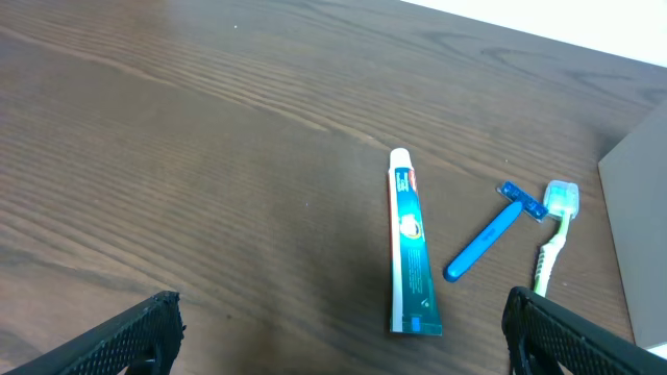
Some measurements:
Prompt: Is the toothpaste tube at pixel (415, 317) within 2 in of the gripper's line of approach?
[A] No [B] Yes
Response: A

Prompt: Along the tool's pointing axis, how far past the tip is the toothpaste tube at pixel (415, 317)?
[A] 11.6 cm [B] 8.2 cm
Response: B

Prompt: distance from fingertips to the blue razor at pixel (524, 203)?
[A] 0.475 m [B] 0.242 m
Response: B

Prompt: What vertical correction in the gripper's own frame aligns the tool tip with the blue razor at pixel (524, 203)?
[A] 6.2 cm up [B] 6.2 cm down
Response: B

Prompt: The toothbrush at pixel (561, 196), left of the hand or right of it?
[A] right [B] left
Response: A

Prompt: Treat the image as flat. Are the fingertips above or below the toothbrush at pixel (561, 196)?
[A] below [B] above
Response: A

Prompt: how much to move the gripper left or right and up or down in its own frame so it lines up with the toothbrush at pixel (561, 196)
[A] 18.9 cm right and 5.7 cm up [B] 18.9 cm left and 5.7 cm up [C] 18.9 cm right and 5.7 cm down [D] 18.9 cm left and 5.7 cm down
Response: C

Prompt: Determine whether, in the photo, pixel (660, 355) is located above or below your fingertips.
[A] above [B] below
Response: B

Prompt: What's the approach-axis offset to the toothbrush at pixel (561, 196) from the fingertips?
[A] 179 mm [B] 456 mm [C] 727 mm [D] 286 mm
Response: A

